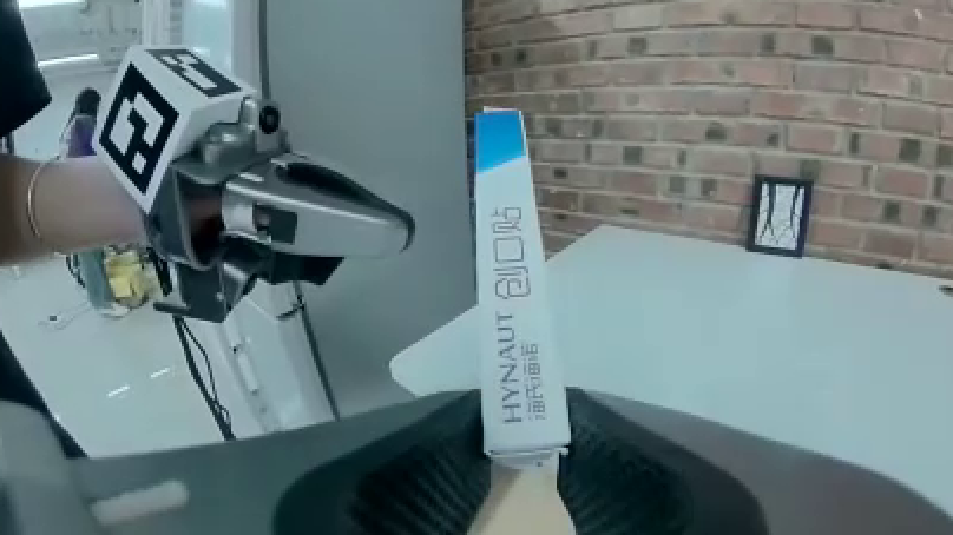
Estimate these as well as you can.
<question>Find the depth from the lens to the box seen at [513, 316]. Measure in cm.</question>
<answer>11.1 centimetres.</answer>
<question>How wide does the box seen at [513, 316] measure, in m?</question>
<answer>Looks like 0.022 metres.</answer>
